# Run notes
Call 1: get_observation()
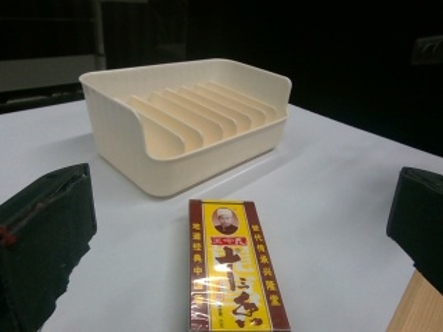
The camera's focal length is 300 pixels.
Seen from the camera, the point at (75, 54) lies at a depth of 177 centimetres.
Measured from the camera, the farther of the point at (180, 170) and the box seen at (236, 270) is the point at (180, 170).
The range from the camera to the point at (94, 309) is 19 centimetres.
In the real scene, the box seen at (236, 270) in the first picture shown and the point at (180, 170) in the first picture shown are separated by 11 centimetres, point to point.
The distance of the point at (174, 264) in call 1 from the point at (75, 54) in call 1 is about 191 centimetres.
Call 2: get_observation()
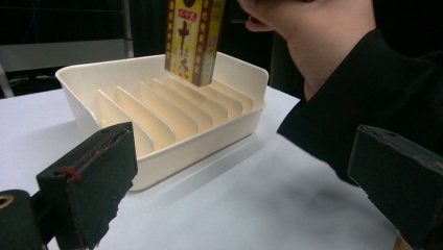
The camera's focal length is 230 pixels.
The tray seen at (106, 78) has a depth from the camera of 28 centimetres.
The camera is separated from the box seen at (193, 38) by 24 centimetres.
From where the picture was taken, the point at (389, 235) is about 22 centimetres away.
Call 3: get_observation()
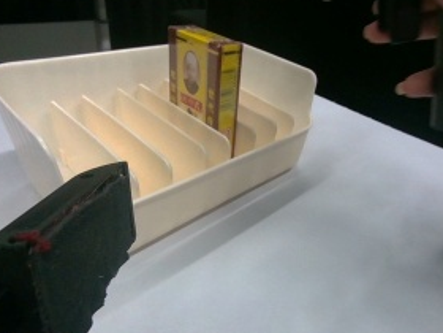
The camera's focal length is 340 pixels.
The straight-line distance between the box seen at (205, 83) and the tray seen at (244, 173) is 8 centimetres.
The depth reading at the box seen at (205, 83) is 26 centimetres.
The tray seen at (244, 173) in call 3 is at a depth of 28 centimetres.
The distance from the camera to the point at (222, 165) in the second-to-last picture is 28 centimetres.
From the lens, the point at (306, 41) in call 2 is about 15 centimetres away.
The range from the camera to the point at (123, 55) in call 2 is 179 centimetres.
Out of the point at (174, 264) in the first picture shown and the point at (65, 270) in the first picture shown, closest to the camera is the point at (65, 270) in the first picture shown.
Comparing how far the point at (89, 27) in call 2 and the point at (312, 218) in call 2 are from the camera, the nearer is the point at (312, 218) in call 2.
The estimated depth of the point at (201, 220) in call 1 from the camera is 24 centimetres.
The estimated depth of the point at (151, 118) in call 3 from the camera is 28 centimetres.
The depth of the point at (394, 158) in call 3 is 37 centimetres.
